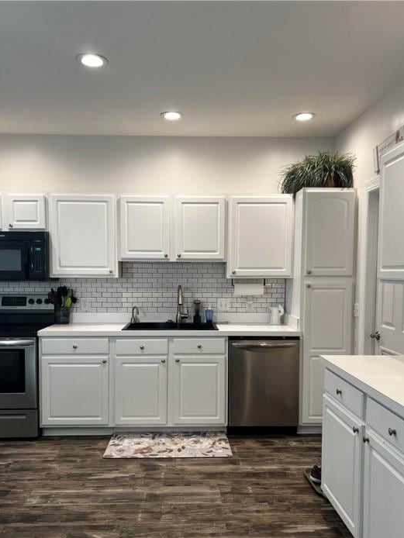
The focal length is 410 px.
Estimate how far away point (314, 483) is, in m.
2.71
